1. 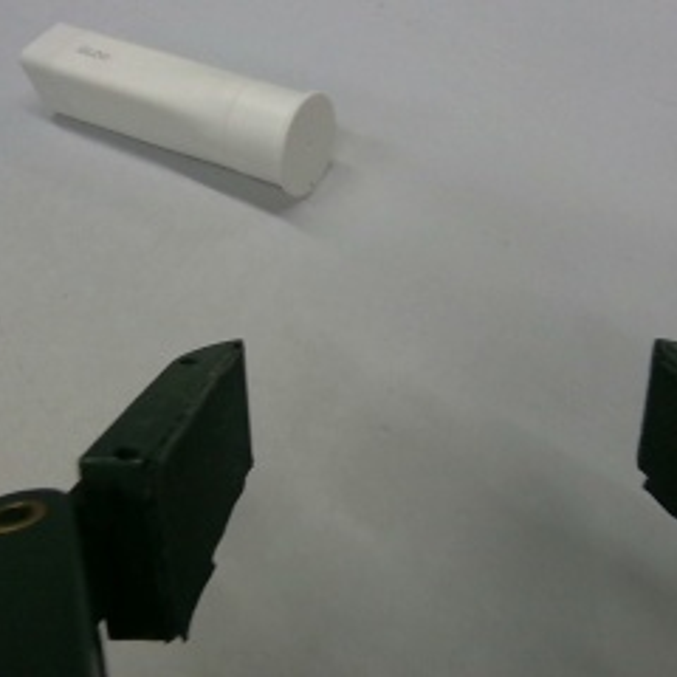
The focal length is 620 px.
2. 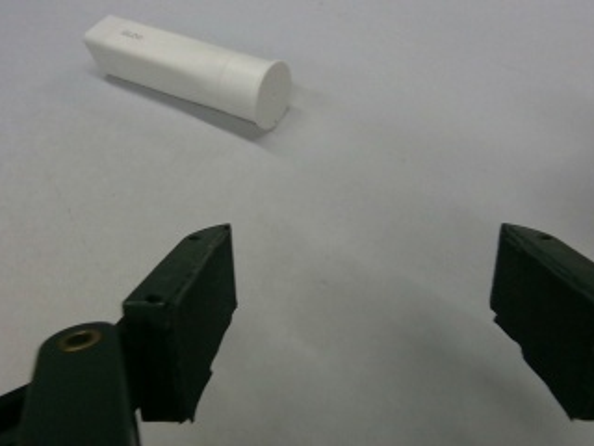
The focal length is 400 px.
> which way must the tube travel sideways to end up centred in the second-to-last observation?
right
